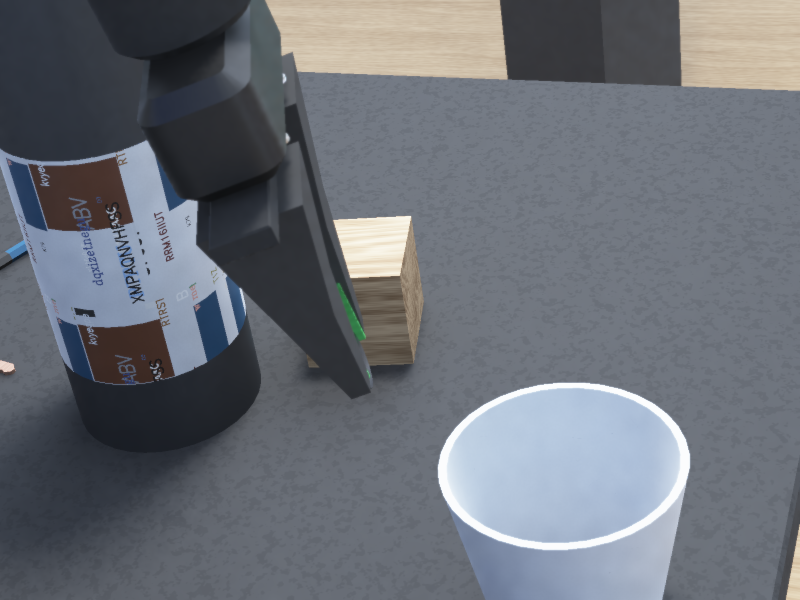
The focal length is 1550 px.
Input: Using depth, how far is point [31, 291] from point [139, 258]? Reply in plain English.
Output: About 8 inches.
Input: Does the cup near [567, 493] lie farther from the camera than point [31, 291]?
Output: no
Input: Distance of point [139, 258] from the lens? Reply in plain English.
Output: I'd estimate 26 inches.
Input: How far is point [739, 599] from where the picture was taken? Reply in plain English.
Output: It's about 23 inches away.
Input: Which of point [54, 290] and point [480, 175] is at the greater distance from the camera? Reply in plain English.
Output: Point [480, 175] is the farther one.
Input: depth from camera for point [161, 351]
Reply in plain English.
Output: I'd say 27 inches.
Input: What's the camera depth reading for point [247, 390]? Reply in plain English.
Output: Looks like 29 inches.
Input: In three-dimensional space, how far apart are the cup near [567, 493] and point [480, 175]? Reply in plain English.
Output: roughly 12 inches
